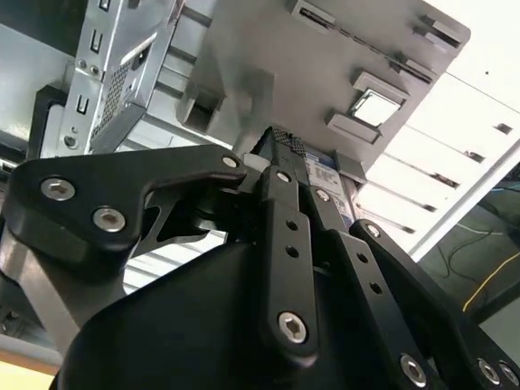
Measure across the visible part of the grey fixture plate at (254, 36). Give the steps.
Physical size ≈ 21.6 cm
Edge pixels: (213, 19), (418, 104)
Size in the image = √((418 − 213)² + (104 − 19)²) = 222 px
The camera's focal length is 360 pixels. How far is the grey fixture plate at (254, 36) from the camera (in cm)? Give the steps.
Depth = focal length × physical size ÷ size in the image = 360 × 21.6 ÷ 222 = 35.0 cm
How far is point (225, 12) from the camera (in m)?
0.32
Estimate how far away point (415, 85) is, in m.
0.35
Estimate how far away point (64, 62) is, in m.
0.20
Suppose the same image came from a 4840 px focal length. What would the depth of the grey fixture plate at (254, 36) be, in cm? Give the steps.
Depth = focal length × physical size ÷ size in the image = 4840 × 21.6 ÷ 222 = 470.9 cm
